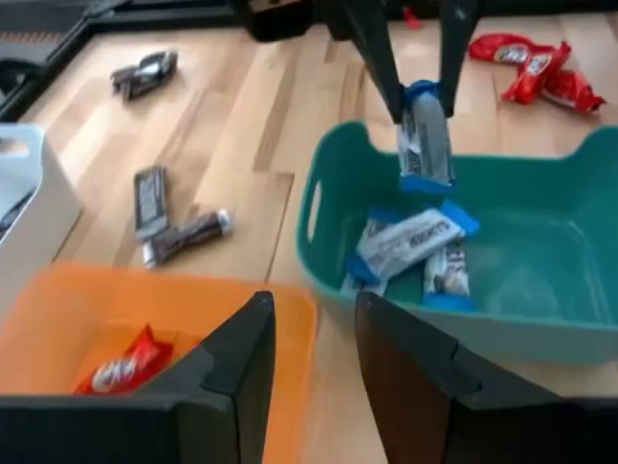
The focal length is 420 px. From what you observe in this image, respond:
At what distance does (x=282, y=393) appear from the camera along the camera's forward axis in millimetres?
257

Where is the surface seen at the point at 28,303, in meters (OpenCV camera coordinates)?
(-0.175, 0.045, 0.246)

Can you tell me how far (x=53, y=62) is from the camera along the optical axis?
52.9 centimetres

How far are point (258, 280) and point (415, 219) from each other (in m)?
0.123

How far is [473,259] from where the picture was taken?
1.002ft

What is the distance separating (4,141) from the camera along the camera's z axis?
0.369m

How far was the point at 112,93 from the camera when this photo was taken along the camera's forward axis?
49.7cm

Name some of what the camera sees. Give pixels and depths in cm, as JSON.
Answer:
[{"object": "blue-and-white candy", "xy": [425, 143], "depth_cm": 19.0}]

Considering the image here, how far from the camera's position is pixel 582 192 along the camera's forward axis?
29.8 cm

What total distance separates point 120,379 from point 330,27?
0.240 metres

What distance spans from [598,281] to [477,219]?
85mm

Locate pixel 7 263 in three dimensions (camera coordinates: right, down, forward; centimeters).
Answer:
(-22.2, 2.3, 28.8)

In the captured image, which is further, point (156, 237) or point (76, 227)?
point (76, 227)

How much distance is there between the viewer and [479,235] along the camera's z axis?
0.318 meters

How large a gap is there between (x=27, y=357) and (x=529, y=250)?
34.5 centimetres

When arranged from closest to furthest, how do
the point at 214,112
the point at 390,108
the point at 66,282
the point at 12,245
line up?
the point at 390,108, the point at 66,282, the point at 12,245, the point at 214,112

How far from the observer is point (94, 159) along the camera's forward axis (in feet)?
1.382

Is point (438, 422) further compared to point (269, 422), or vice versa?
point (269, 422)
